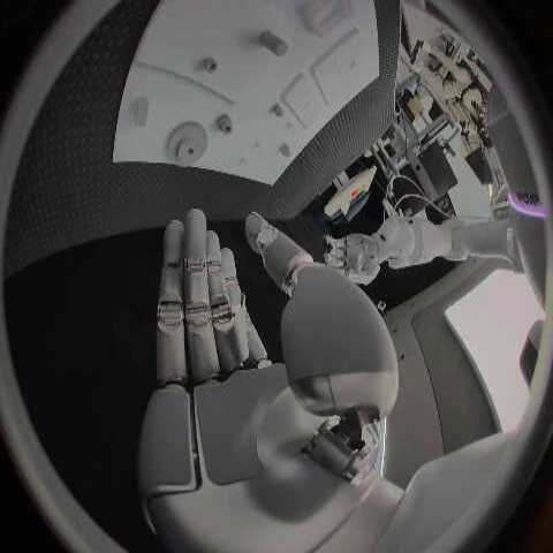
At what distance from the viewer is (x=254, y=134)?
0.241 metres

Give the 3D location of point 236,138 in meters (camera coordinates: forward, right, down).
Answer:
(0.229, -0.063, -0.195)

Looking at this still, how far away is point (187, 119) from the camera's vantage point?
0.149m

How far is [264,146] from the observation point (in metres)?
0.284

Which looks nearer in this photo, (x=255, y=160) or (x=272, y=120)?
(x=272, y=120)

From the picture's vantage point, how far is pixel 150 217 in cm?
24.6

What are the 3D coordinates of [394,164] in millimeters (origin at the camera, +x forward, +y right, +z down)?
(829, 914, -671)

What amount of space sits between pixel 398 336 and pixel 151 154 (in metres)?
2.933

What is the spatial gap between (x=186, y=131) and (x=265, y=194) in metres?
0.325

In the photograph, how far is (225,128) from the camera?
0.637 ft

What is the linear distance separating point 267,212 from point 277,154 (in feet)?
0.893

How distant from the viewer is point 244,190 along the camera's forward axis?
390mm

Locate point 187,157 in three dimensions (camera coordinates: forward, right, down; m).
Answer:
(0.197, -0.136, -0.152)

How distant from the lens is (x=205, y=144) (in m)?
0.201

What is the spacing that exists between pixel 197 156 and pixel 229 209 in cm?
20.9

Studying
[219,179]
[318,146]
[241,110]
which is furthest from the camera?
[318,146]

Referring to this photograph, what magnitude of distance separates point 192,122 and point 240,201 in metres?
0.260

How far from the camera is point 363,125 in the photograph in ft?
1.201

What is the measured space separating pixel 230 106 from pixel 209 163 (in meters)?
0.095

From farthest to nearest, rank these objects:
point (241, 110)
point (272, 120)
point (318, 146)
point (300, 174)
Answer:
point (300, 174) → point (318, 146) → point (272, 120) → point (241, 110)

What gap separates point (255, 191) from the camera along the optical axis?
423 mm

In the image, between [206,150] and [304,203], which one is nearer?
[206,150]

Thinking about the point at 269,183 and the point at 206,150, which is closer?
the point at 206,150
